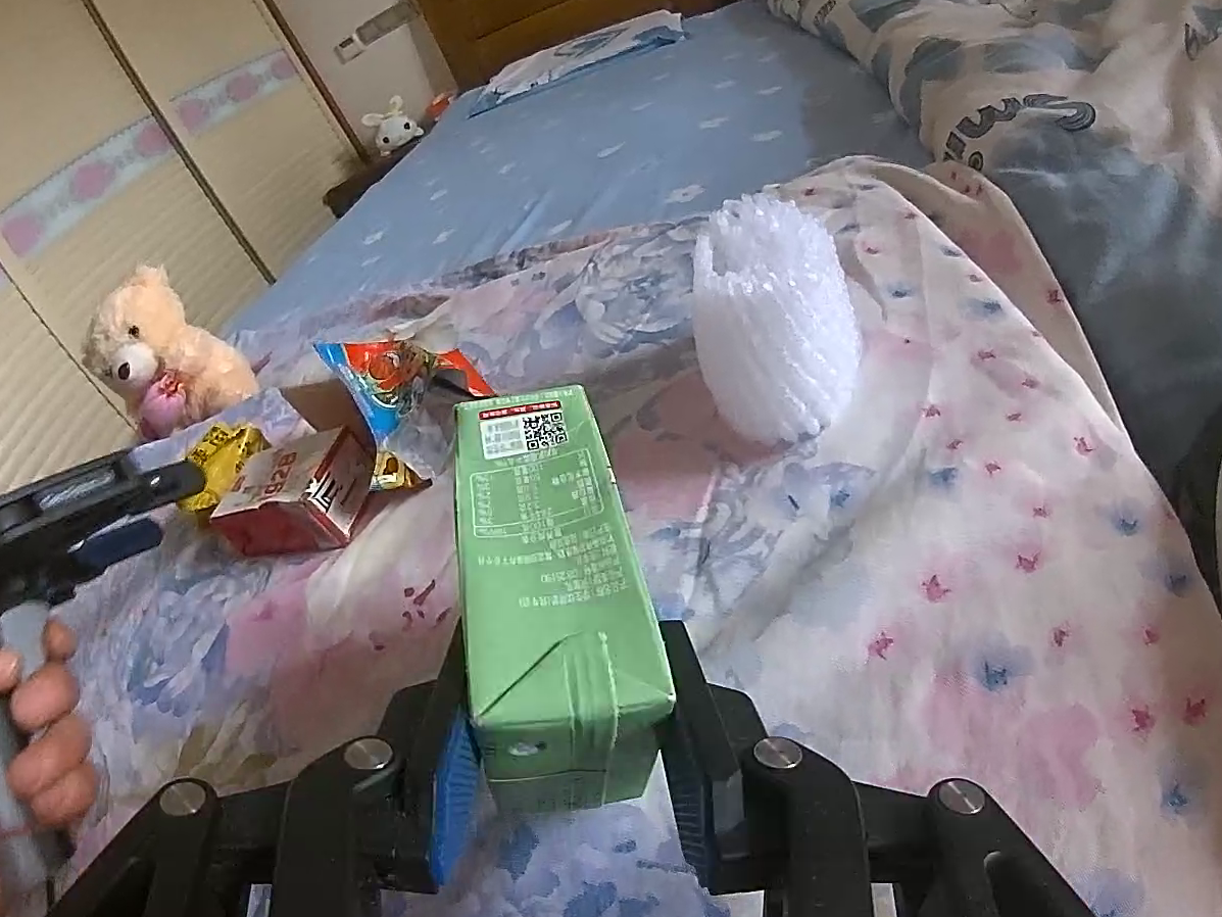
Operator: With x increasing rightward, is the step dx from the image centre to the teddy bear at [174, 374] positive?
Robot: no
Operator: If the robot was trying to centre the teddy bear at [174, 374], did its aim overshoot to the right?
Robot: yes
